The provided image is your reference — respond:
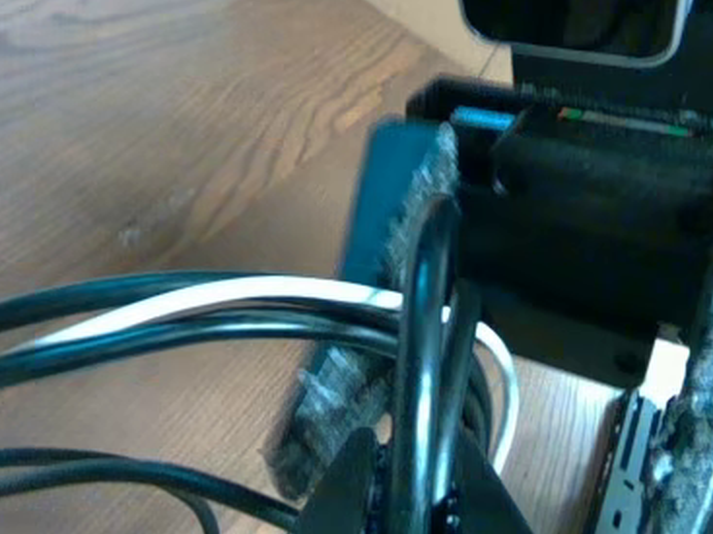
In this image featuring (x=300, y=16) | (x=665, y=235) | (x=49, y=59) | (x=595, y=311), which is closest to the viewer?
(x=665, y=235)

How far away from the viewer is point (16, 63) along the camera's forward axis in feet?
1.934

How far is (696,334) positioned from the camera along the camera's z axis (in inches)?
3.97

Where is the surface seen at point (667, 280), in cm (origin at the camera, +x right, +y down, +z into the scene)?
(6.8, 0.3, 13.2)

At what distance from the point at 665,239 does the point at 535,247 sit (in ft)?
0.092

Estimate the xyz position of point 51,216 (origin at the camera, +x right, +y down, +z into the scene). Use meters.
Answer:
(-0.234, -0.040, 0.507)

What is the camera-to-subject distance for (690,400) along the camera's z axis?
9.7 centimetres

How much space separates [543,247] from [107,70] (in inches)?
23.18

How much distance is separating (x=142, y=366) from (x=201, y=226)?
0.458 feet

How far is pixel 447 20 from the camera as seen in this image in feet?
2.771

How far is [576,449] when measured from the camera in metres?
0.544

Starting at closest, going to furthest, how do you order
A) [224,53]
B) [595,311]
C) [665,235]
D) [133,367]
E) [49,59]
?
1. [665,235]
2. [595,311]
3. [133,367]
4. [49,59]
5. [224,53]

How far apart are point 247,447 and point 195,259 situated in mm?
163

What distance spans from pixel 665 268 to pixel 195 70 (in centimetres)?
62.3

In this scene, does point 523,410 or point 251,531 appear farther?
point 523,410

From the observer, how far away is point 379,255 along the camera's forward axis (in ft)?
0.406

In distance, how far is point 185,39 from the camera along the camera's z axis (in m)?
0.694

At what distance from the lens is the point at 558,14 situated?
0.376ft

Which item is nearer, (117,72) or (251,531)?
(251,531)

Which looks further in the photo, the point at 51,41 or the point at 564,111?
the point at 51,41

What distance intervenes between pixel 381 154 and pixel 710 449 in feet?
0.271

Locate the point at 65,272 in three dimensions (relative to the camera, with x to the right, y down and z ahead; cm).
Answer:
(-21.2, 0.4, 48.3)

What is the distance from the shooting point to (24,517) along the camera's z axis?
1.259ft
